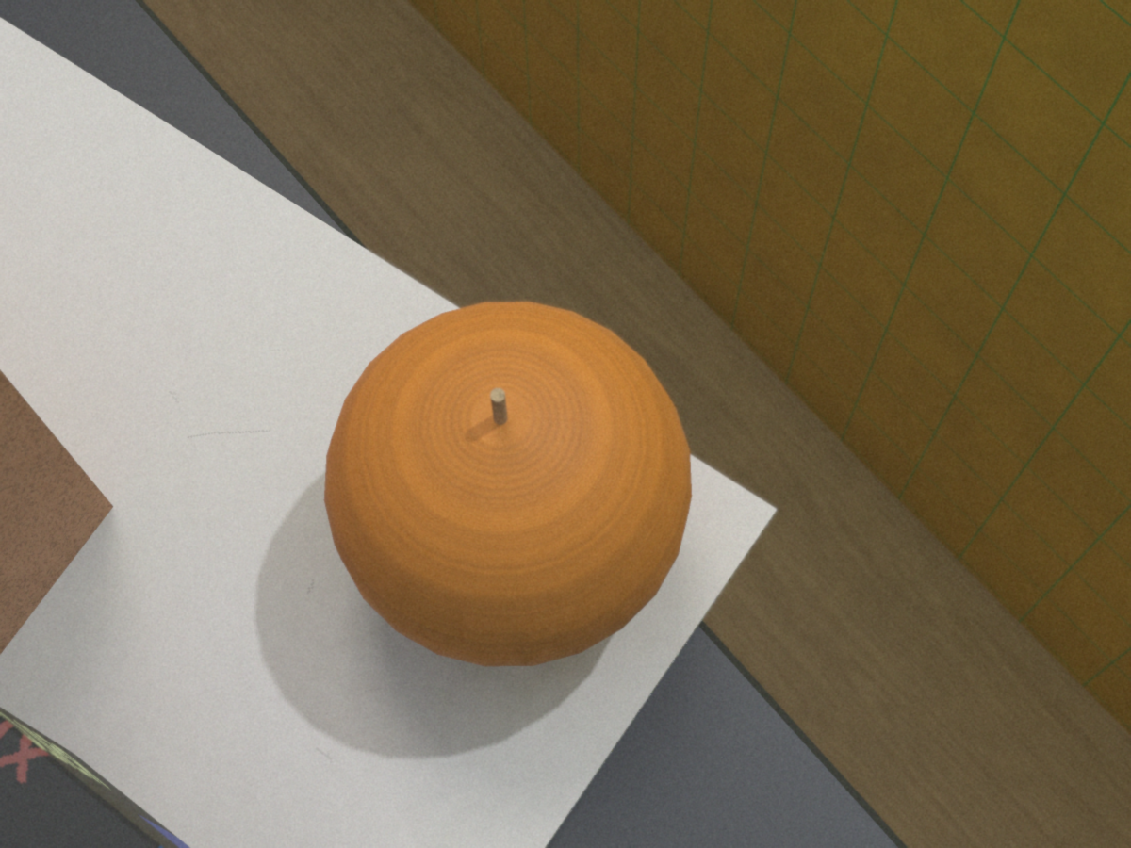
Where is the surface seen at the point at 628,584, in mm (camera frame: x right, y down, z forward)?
(11, 29, 281)

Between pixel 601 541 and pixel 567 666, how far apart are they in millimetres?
56

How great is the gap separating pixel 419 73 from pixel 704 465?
0.913 meters

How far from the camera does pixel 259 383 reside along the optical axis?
34.6 centimetres

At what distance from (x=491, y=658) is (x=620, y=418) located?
0.165 feet

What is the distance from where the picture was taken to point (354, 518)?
0.280 meters

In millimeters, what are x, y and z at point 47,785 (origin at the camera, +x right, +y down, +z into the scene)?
(-82, 57, 248)

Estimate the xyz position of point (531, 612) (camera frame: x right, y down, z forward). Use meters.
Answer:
(-0.006, 0.033, 0.275)

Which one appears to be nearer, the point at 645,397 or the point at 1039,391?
the point at 645,397

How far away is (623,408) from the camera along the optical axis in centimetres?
27.9

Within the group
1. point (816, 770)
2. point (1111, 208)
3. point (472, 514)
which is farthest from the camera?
point (1111, 208)

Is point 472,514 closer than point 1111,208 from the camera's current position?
Yes

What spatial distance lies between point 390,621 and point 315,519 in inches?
2.01

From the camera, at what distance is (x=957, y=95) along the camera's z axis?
71.2cm

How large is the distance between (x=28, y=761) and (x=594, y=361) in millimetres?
116

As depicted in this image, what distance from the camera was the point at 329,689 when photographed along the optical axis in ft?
1.049

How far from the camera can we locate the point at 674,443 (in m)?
0.288

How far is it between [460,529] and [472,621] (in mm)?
18

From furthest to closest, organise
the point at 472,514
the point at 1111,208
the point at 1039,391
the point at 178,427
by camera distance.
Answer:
the point at 1039,391 → the point at 1111,208 → the point at 178,427 → the point at 472,514

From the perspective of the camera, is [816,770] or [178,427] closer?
[816,770]

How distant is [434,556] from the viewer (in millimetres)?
272

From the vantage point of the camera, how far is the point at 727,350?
3.623 ft

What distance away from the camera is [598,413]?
0.276 meters
